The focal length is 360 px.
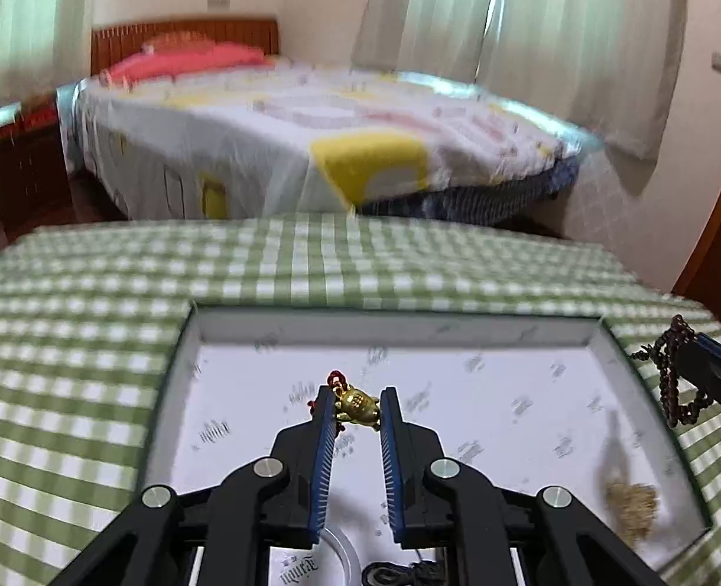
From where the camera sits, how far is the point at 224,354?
0.232 meters

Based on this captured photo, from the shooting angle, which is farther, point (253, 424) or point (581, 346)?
point (581, 346)

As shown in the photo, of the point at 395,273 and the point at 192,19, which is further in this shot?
the point at 192,19

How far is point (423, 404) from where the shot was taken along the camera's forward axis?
0.730ft

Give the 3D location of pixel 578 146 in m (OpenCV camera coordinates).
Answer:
(0.955, -0.657, 1.304)

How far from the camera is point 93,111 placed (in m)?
1.067

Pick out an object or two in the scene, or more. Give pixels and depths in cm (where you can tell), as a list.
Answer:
- white tray (649, 401): 20.3 cm
- clear bangle (351, 578)
- small gold charm (357, 404): 12.3 cm

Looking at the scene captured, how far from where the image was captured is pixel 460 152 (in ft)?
2.070

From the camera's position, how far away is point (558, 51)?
111.3 cm

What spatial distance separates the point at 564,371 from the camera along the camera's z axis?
258 millimetres

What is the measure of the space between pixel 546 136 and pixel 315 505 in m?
1.476

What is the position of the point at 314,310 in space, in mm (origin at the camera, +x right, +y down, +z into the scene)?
(-30, 11, 237)

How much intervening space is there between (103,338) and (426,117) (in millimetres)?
781

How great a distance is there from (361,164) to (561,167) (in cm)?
113.8

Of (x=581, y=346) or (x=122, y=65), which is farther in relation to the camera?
(x=122, y=65)

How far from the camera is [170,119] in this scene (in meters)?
0.604

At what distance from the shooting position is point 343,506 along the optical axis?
0.163m

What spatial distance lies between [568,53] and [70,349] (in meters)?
1.742
